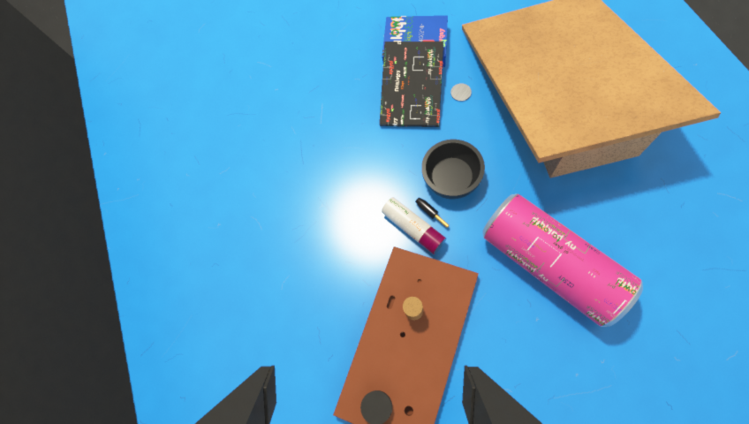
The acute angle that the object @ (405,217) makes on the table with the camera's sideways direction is 42 deg.
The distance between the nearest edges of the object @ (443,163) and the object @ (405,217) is 2.9 centimetres.
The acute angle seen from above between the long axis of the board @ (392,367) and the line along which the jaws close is 70 deg.
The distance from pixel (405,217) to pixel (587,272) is 17.0 centimetres.
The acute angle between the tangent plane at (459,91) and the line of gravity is 90 deg.
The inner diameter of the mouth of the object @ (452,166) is 5.5 centimetres.
